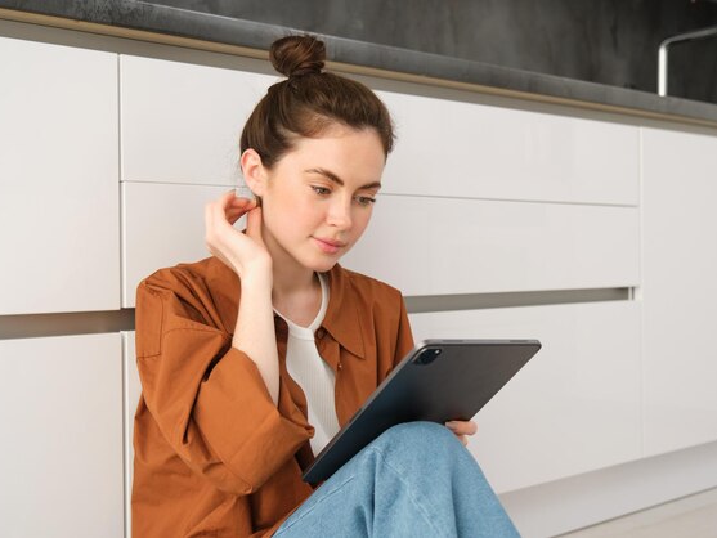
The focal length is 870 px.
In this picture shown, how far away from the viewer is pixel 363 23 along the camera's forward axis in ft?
7.52

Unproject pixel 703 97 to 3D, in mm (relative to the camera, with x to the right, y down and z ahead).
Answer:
(1257, -626, 3190)

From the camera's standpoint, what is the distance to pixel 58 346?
1.24 metres

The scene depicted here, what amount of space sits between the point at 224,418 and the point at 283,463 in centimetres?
14

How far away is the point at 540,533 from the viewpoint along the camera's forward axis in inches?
76.6

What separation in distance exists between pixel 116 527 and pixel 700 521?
1.39 meters

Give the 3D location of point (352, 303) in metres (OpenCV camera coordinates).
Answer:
(-0.01, 0.05, 1.33)

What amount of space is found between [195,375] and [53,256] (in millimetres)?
342

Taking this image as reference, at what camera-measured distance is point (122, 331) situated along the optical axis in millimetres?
1319

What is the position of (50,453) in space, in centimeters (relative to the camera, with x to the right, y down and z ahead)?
(-44, 26, 124)

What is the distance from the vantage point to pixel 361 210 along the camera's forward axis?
121 centimetres

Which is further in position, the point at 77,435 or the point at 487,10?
the point at 487,10

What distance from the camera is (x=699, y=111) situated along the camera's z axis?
7.02 feet

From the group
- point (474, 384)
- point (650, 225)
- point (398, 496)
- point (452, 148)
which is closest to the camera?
point (398, 496)

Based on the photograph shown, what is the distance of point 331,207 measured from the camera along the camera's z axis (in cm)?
117

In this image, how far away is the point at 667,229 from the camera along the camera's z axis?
2124 millimetres

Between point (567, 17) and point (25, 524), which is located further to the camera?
point (567, 17)

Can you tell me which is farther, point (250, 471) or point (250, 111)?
point (250, 111)

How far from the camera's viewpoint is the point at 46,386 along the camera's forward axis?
1.23 meters

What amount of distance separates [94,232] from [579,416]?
1.16 m

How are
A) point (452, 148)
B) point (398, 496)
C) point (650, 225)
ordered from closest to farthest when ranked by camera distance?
point (398, 496), point (452, 148), point (650, 225)

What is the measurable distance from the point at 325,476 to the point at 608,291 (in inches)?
45.3

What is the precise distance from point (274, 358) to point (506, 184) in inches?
34.9
